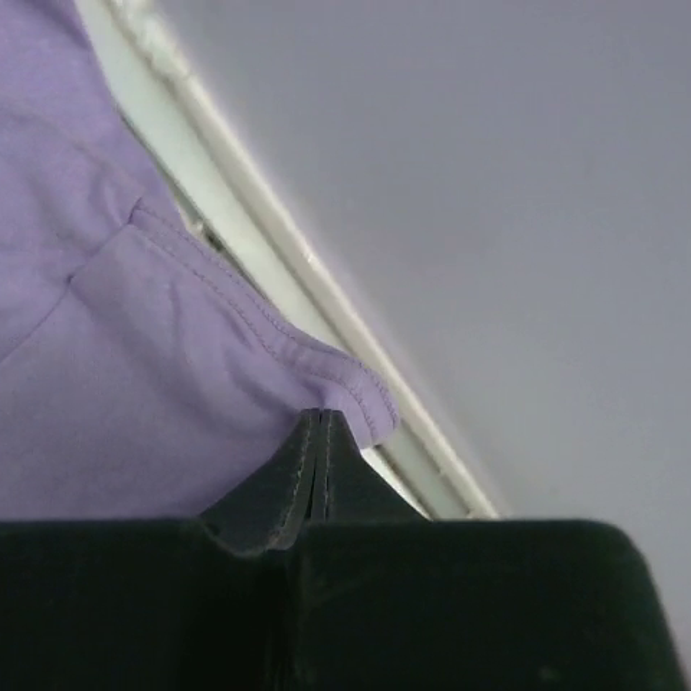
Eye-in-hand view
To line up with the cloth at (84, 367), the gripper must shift left.
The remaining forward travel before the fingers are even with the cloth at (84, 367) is 17 mm.
